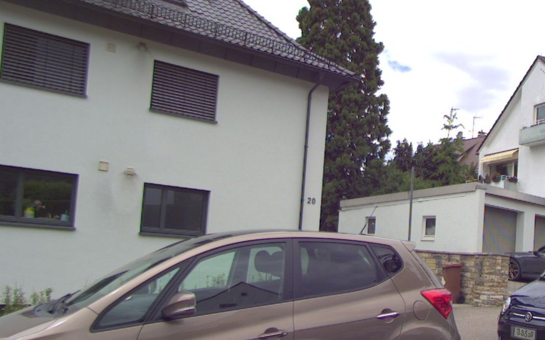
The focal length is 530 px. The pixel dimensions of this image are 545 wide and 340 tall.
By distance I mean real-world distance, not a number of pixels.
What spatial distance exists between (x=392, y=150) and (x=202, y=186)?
30.1 metres

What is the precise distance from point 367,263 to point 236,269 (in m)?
1.42

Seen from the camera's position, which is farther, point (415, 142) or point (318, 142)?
point (415, 142)

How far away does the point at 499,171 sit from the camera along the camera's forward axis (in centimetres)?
2904

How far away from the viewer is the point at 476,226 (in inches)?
597

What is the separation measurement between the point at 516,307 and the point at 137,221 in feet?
30.2

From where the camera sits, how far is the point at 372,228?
19.0m

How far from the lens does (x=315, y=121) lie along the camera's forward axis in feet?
48.2

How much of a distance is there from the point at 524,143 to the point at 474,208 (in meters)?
16.2

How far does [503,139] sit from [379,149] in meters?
8.74

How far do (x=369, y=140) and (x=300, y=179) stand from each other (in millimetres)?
23495

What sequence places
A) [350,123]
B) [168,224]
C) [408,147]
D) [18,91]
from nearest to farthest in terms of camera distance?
[18,91] → [168,224] → [350,123] → [408,147]

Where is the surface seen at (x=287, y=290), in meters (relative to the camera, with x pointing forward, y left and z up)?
(3.84, -0.11, -0.85)

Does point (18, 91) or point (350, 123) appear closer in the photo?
point (18, 91)

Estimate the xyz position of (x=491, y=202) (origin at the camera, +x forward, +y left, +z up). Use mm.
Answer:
(16224, -7086, -966)

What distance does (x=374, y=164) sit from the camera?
116 ft

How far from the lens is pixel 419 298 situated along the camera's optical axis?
13.8 ft

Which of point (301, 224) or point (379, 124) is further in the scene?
point (379, 124)

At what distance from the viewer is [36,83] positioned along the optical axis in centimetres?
1210

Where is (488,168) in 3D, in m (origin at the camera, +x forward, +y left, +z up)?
(32.97, -14.12, 0.22)

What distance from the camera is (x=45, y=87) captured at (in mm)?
12103

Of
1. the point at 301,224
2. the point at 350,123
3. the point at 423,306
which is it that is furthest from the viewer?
the point at 350,123

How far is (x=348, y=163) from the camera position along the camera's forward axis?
116 feet
